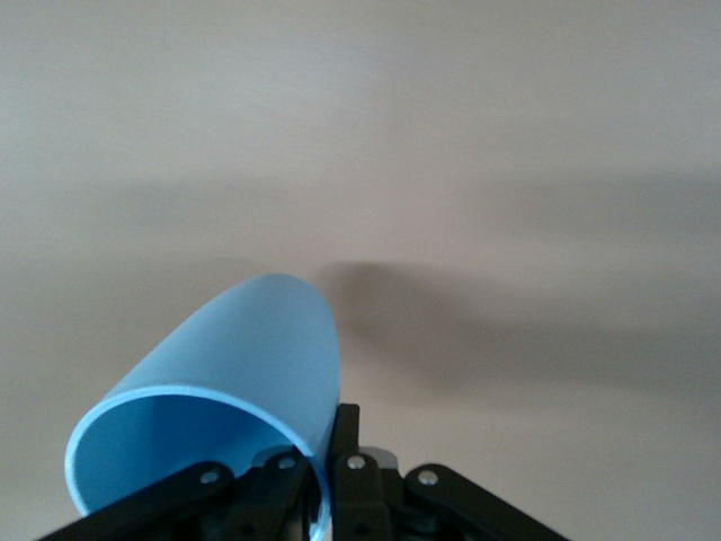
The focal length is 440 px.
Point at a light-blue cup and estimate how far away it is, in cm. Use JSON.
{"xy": [241, 382], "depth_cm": 11.1}
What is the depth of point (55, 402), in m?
0.352
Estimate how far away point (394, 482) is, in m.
0.114
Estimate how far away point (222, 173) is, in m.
0.260
